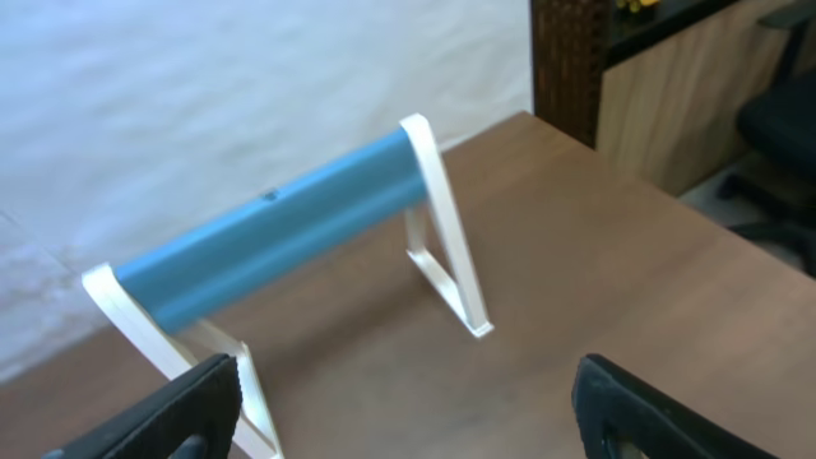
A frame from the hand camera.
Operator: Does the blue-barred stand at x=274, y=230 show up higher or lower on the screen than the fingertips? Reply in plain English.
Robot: The blue-barred stand at x=274, y=230 is higher in the photo.
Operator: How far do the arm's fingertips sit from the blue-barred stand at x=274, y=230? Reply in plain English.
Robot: The separation between the fingertips and the blue-barred stand at x=274, y=230 measures 28.2 cm.
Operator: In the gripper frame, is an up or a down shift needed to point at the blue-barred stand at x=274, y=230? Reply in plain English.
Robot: To aim directly at the blue-barred stand at x=274, y=230, the end effector must shift, in its own frame, down.
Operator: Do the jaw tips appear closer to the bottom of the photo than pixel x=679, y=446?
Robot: No.
